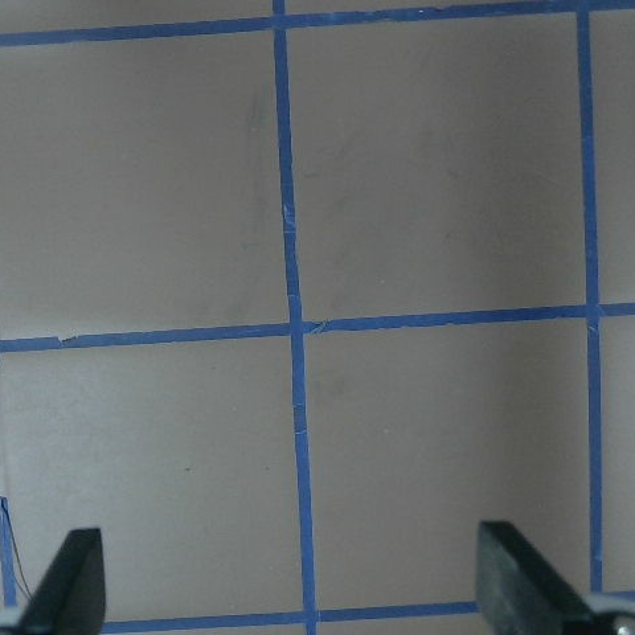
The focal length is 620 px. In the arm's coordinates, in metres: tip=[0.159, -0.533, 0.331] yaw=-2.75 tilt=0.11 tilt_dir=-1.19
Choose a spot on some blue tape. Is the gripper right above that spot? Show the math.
Blue tape: pixel (4, 536)
Spot straight below the gripper: (257, 390)
Gap right in the picture ~ -0.211 m
Gap up in the picture ~ -0.116 m
Picture right, in the arm's axes = (cos(yaw), sin(yaw)) = (cos(-2.75), sin(-2.75)) = (-0.924, -0.382)
Picture up, in the arm's axes = (-sin(yaw), cos(yaw)) = (0.382, -0.924)
Move = gap right * picture right + gap up * picture up = -0.211 * (-0.924, -0.382) + (-0.116) * (0.382, -0.924) = (0.151, 0.188) m
New position = tip + move = (0.159, -0.533) + (0.151, 0.188) = (0.310, -0.345) m
Distance to move = sqrt(0.151**2 + 0.188**2) = 0.241 m
Lined up (within 0.02 m)? 0.241 >= 0.02, so no
